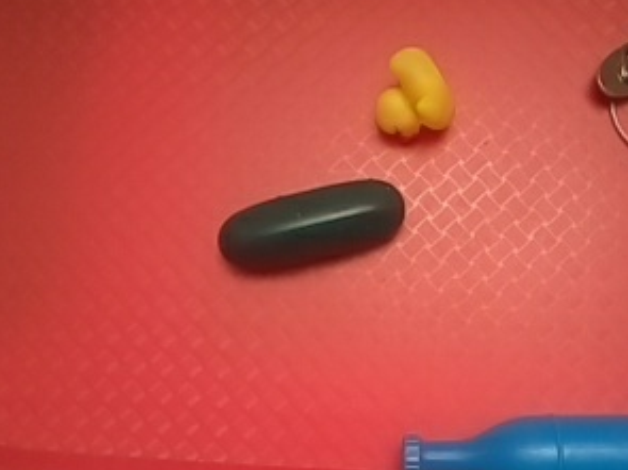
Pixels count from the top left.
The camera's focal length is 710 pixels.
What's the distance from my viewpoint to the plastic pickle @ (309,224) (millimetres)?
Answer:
Roughly 301 mm
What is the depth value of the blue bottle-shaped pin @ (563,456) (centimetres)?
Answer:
Roughly 25.6 cm
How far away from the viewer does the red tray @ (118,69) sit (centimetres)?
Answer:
Roughly 34.4 cm
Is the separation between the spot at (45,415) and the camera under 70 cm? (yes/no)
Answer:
Yes
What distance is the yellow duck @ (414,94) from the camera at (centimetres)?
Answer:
Roughly 31.3 cm
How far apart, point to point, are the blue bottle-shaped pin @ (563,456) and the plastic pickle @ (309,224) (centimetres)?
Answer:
Roughly 14.0 cm
